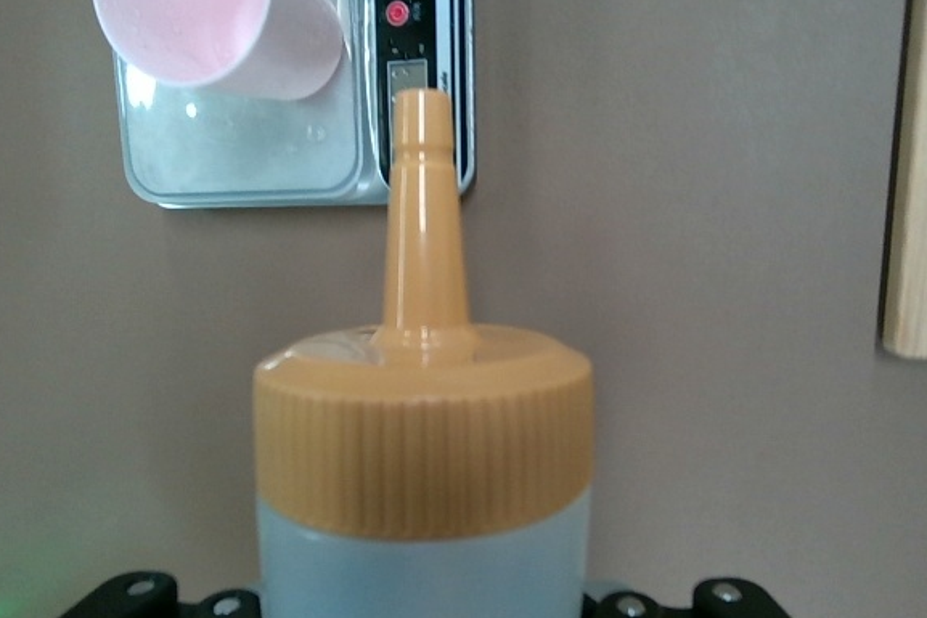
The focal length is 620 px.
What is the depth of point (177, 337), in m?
0.400
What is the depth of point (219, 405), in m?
0.401
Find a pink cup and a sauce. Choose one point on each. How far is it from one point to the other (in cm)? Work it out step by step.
Pink cup: at (214, 13), depth ≈ 29.1 cm
Sauce: at (421, 463), depth ≈ 7.2 cm
Gap across the image ≈ 20.4 cm
Depth gap = 29.1 - 7.2 = 21.9 cm
Straight-line distance = √(gap across the image² + depth gap²) = √(20.4² + 21.9²) = 29.9 cm
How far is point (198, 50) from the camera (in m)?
0.282
